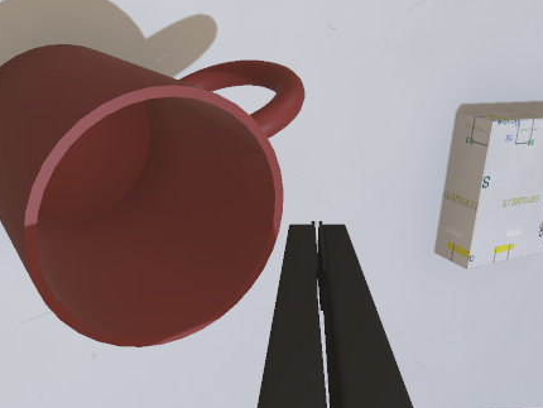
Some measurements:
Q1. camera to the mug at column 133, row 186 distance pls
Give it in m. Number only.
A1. 0.283

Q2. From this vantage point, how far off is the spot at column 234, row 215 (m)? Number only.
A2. 0.217

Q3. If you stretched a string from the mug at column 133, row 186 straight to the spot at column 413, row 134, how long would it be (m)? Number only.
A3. 0.172

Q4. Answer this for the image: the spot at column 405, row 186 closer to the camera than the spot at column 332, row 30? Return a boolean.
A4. False

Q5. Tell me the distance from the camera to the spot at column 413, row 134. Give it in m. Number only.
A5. 0.371

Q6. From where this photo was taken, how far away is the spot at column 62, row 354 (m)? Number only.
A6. 0.296

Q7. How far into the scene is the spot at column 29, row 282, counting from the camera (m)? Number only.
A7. 0.278

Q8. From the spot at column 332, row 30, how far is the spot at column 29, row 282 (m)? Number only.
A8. 0.187

